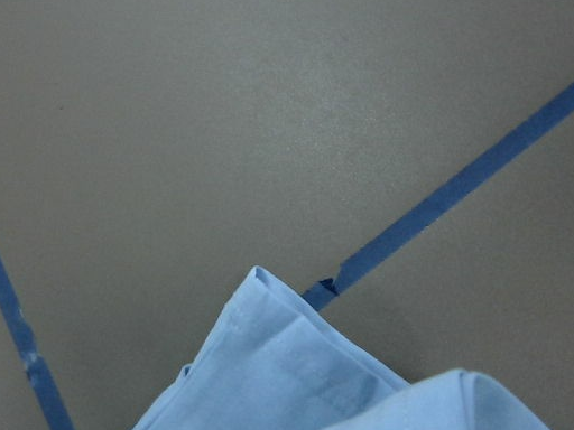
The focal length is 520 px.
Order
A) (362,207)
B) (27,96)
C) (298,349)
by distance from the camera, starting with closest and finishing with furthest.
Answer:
1. (298,349)
2. (362,207)
3. (27,96)

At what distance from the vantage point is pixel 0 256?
0.27 metres

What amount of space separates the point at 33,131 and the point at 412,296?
233 millimetres

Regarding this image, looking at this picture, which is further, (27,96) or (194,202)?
(27,96)

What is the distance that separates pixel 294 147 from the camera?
0.822 ft

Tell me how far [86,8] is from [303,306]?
250 millimetres

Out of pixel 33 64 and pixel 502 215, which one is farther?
pixel 33 64

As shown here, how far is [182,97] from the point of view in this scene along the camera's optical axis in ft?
0.92

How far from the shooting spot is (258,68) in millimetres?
277

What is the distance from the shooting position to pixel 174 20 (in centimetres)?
30.7

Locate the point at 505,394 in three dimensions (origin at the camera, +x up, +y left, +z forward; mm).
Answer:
(-60, -73, 179)

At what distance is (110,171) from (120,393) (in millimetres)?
114

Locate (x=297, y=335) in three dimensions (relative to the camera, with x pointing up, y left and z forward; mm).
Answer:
(-48, -4, 207)

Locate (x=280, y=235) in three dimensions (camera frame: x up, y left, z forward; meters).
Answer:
(-0.009, 0.003, 0.232)

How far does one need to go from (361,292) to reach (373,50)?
0.13 metres

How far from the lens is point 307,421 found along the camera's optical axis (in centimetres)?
19.7

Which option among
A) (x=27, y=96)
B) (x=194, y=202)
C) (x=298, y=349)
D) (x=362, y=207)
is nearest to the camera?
(x=298, y=349)

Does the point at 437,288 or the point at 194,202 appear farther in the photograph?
the point at 194,202

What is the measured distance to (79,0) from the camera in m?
0.34

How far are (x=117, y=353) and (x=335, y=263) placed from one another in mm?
105

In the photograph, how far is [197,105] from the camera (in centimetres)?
27.6

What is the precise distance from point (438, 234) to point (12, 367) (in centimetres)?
20.1

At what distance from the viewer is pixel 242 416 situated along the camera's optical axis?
20.3cm
